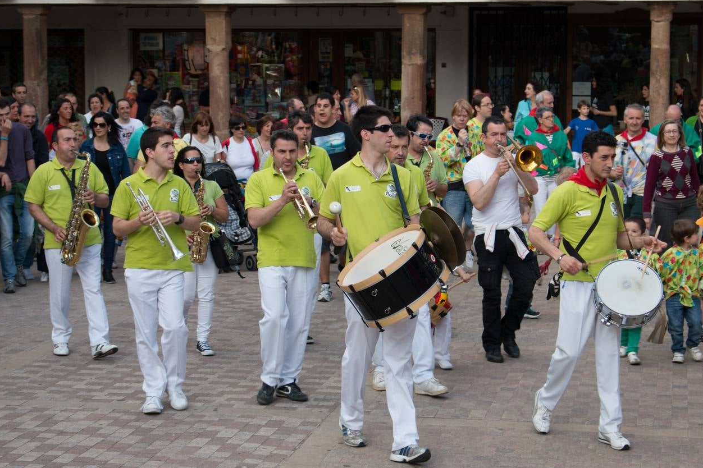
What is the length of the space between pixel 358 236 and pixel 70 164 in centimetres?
367

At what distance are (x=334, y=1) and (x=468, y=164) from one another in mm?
12159

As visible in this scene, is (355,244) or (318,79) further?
(318,79)

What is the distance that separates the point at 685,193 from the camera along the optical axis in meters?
10.6

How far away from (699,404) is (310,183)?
10.4 ft

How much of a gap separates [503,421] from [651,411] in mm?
1054

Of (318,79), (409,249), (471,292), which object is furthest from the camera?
(318,79)

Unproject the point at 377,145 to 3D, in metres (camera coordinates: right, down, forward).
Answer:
(0.16, -0.55, 6.66)

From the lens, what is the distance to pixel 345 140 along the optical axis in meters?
11.4

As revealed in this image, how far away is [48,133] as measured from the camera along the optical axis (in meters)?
14.6

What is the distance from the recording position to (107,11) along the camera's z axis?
23456mm

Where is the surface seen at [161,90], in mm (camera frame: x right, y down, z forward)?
(-4177, -3165, 23533)

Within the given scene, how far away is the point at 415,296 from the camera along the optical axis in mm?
6147

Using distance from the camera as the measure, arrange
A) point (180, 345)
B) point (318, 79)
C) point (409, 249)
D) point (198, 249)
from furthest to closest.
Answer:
point (318, 79), point (198, 249), point (180, 345), point (409, 249)

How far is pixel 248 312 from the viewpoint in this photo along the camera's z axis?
10.8 meters

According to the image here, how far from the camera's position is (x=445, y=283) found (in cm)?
735

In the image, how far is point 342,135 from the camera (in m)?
11.4

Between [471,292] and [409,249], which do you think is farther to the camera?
[471,292]

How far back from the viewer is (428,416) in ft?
23.7

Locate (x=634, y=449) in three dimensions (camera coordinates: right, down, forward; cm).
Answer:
(171, 131, 648)

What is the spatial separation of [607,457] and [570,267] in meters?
1.15

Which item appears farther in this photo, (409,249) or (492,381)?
(492,381)

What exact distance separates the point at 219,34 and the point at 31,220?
28.7ft
